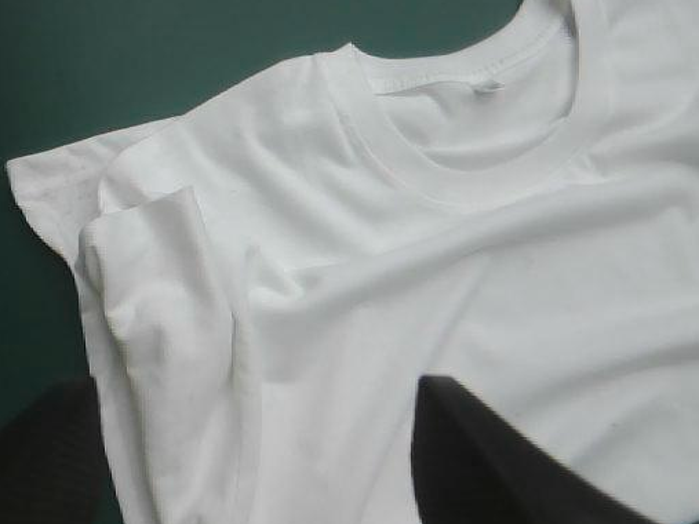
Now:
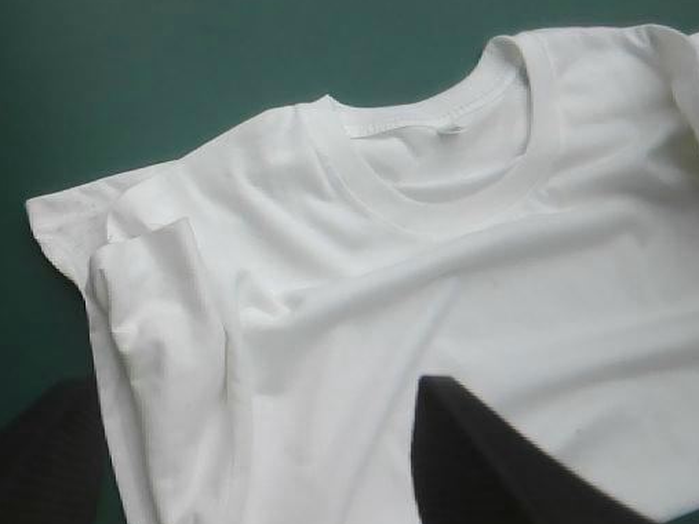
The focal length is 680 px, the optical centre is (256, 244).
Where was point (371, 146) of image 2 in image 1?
[398, 105]
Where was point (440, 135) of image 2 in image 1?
[476, 93]
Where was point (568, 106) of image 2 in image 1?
[619, 62]
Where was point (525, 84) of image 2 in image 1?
[572, 35]
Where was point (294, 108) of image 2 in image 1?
[312, 58]
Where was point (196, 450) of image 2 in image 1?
[199, 445]
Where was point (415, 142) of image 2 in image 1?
[448, 100]
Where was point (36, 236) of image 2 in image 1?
[18, 202]
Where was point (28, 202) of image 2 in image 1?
[9, 163]
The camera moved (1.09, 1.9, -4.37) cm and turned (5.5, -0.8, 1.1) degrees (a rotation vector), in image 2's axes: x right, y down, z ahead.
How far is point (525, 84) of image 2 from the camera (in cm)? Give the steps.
Match in image 1: (572, 35)
Lens distortion: small
With the camera's turn undone = (572, 35) rotated by (-5.5, 0.8, -1.1) degrees = (572, 98)
Shift in x = 572 - 525 = 47 px
Pixels from centre = 572 - 256 = 316 px
Depth = (focal length * move right - pixels from centre * move ahead) / shift = (680 * 1.09 - 316 * (-4.37)) / 47 = (741.2 - (-1380.92)) / 47 = 2122.12 / 47 = 45.2 cm
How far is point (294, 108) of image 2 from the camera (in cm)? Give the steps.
Match in image 1: (312, 58)
Lens distortion: small
With the camera's turn undone = (312, 58) rotated by (-5.5, 0.8, -1.1) degrees = (317, 125)
Shift in x = 317 - 294 = 23 px
Pixels from centre = 317 - 256 = 61 px
Depth = (focal length * move right - pixels from centre * move ahead) / shift = (680 * 1.09 - 61 * (-4.37)) / 23 = (741.2 - (-266.57)) / 23 = 1007.77 / 23 = 43.8 cm
